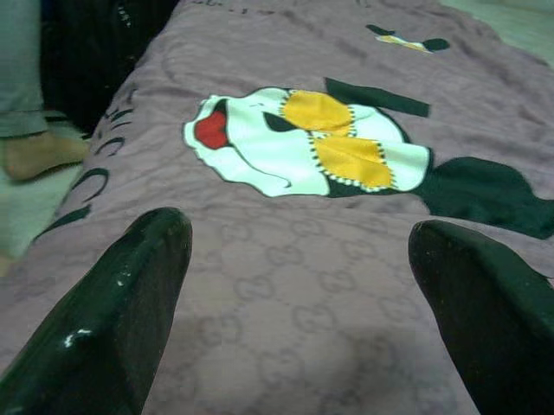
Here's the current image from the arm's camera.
Can you see a purple cloth? Reply YES or NO.
YES
